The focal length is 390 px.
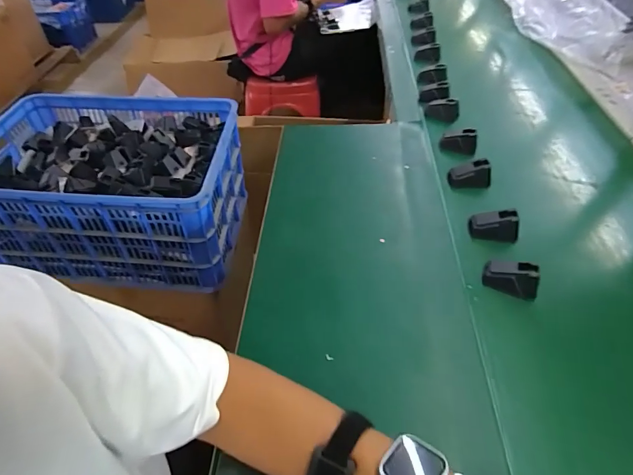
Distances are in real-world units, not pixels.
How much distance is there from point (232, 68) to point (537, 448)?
1.551 meters

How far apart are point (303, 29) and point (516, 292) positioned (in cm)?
129.5

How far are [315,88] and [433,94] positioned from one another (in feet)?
2.494

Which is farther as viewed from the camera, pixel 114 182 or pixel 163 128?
pixel 163 128

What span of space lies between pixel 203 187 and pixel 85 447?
0.567 m

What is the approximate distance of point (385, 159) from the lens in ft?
2.508

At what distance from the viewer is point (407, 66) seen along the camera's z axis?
1.061m

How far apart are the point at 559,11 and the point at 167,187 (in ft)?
3.989

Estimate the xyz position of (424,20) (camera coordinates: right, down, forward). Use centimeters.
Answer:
(32.5, -66.7, 124.8)

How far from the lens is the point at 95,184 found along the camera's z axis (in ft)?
2.764

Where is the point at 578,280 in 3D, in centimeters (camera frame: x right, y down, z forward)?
(46.0, 7.7, 74.6)

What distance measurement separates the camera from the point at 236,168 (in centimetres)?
106.2

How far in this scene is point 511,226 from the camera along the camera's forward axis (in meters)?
0.621

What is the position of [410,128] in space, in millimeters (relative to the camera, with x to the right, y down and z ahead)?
(190, -224, 833)

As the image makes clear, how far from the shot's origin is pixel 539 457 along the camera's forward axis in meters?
0.550

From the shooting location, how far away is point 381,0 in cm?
149.7

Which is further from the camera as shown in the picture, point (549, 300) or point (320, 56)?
point (320, 56)

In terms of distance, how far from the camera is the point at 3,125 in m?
0.946

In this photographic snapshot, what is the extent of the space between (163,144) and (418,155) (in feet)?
1.969

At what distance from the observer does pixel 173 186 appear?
2.710ft

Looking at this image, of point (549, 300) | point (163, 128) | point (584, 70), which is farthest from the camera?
point (584, 70)

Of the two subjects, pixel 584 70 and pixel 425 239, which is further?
pixel 584 70

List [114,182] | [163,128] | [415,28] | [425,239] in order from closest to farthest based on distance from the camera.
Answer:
[425,239] < [114,182] < [163,128] < [415,28]
